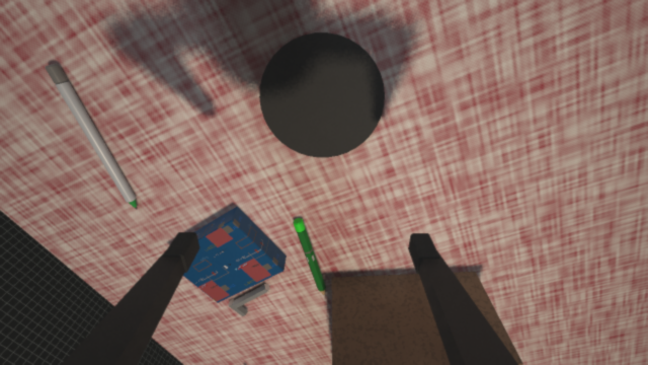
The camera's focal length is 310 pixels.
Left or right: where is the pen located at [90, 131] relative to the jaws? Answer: left
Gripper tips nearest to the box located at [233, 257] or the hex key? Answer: the box
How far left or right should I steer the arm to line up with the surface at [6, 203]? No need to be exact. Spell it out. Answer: eleven inches to the left
